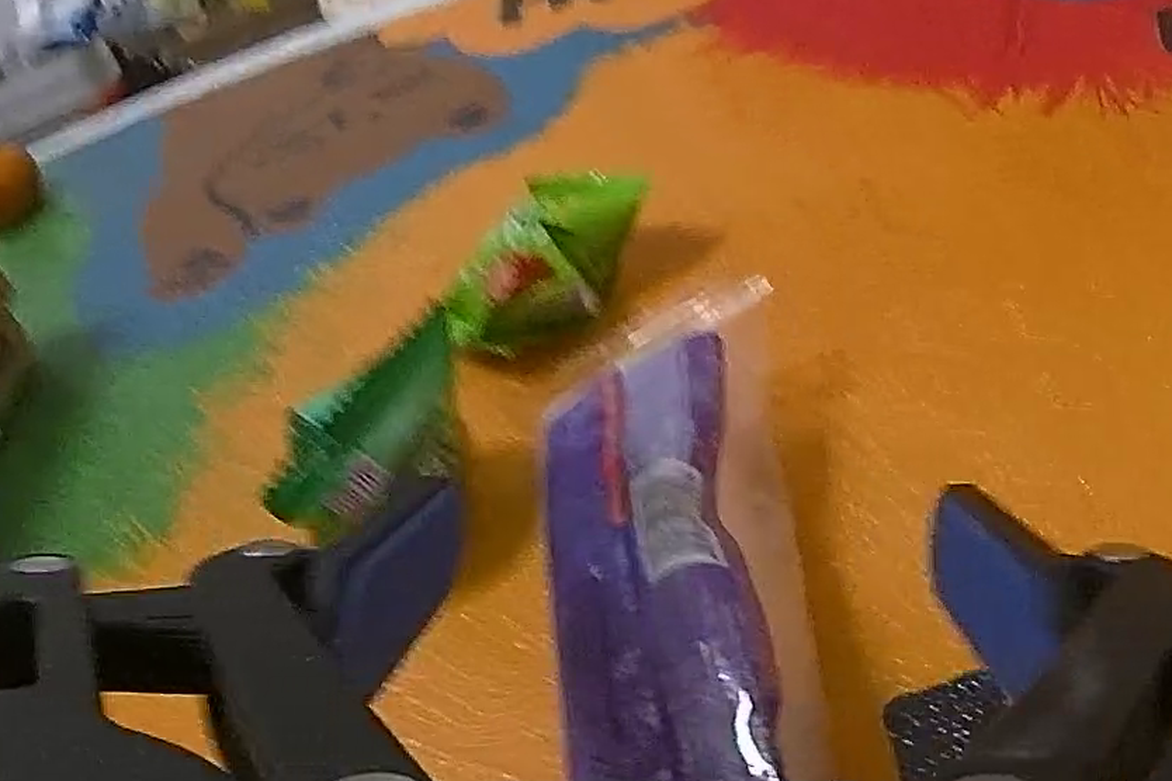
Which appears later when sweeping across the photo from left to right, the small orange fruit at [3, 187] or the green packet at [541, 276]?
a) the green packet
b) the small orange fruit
a) the green packet
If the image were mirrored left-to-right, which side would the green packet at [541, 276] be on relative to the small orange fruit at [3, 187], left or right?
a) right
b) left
b) left
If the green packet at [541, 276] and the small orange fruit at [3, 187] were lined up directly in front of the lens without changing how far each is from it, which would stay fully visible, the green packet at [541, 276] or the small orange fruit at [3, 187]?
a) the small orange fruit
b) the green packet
b) the green packet
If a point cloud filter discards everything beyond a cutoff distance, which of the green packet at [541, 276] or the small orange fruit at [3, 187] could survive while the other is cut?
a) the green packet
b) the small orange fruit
a) the green packet
